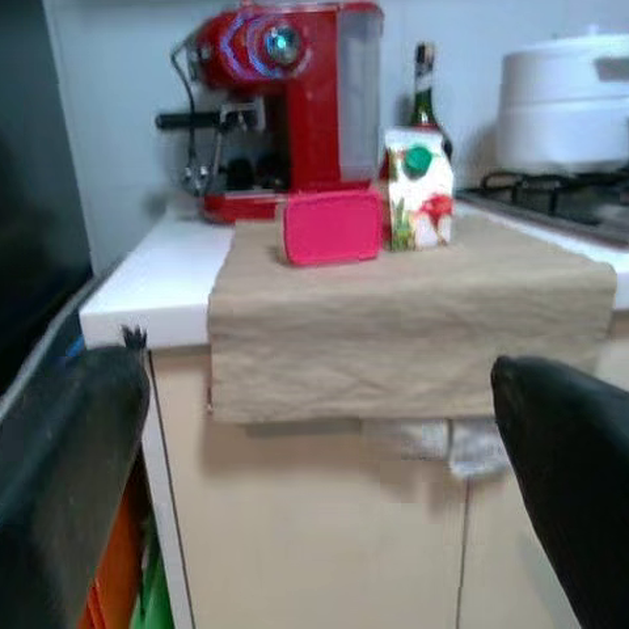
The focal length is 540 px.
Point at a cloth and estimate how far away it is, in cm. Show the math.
Location: (389, 337)
Endpoints: (208, 324), (609, 314)
Size in pixels = sqrt((609 - 208)**2 + (324 - 314)**2) = 401 px
Actual size ~ 33.0 cm
Distance = focal length * actual size / size in pixels = 540 * 33.0 / 401 = 44.4 cm
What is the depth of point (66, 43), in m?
0.819
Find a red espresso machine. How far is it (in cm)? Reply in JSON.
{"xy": [294, 68], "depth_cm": 68.8}
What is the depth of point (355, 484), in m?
0.516
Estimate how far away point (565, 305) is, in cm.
43.7
